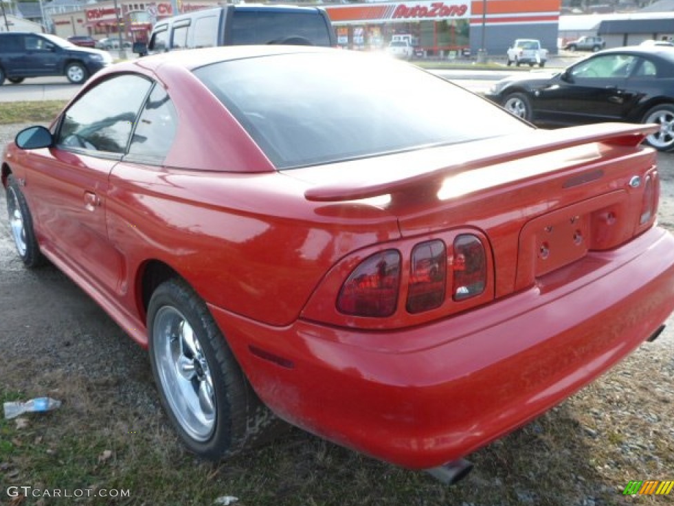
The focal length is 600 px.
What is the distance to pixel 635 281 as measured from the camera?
2.19 meters

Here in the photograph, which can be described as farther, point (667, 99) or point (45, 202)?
point (667, 99)

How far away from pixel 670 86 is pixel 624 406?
7.30 m

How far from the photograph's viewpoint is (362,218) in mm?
1698

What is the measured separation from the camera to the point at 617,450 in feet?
7.91

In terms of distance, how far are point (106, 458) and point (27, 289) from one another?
86.2 inches

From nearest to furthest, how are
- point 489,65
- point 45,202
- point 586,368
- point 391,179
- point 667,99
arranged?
1. point 391,179
2. point 586,368
3. point 45,202
4. point 667,99
5. point 489,65

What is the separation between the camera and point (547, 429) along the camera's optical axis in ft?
8.34

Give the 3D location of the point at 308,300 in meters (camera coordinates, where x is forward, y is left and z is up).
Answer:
(1.77, 0.08, -0.14)

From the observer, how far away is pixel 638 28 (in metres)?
43.6

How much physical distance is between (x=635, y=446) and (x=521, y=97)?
29.2 ft

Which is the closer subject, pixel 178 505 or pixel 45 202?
pixel 178 505

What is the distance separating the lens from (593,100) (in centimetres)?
915

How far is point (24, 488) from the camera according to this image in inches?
89.8

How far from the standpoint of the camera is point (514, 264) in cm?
188

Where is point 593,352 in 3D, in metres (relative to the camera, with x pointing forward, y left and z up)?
(2.02, -0.86, -0.33)

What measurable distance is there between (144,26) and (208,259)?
67759mm

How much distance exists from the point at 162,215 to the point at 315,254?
0.80 metres

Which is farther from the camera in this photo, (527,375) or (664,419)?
(664,419)

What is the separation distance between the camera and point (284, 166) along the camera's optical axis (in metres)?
2.13

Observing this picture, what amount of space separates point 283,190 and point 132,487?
1285 millimetres

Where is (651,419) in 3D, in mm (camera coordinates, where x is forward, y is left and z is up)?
(2583, -1354, -714)

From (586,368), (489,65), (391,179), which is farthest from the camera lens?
(489,65)
